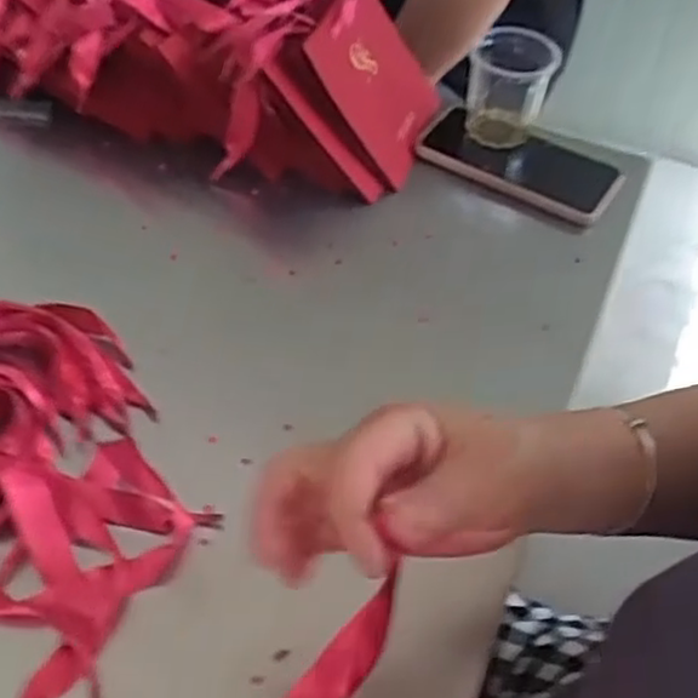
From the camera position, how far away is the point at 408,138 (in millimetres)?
736

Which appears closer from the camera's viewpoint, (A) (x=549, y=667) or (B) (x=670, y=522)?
(B) (x=670, y=522)

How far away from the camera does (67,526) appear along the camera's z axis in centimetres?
47.1

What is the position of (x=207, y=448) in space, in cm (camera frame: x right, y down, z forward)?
(-8.6, 6.1, 52.6)

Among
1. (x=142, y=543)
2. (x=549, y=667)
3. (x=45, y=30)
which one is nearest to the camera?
(x=142, y=543)

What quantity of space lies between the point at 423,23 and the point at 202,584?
0.73 metres

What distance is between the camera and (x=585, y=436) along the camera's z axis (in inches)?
15.26

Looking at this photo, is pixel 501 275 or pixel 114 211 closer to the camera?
pixel 501 275

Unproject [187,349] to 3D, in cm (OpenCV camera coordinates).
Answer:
(-10.9, 0.0, 57.6)

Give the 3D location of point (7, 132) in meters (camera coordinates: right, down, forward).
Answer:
(-0.295, -0.187, 0.731)

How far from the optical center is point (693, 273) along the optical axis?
1961 millimetres

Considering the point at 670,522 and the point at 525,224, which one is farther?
the point at 525,224

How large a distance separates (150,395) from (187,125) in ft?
0.91

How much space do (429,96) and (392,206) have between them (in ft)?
0.45

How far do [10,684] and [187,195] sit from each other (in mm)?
397

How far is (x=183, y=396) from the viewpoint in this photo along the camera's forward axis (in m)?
0.55

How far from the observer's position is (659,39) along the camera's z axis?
1725 mm

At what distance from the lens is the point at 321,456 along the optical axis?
33.7cm

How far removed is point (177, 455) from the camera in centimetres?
52.2

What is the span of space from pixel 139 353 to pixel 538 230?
326 millimetres

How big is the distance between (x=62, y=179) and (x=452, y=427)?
1.691 feet

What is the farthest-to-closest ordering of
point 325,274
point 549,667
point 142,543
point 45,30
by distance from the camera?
point 45,30
point 325,274
point 549,667
point 142,543

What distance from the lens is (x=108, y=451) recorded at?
501 millimetres
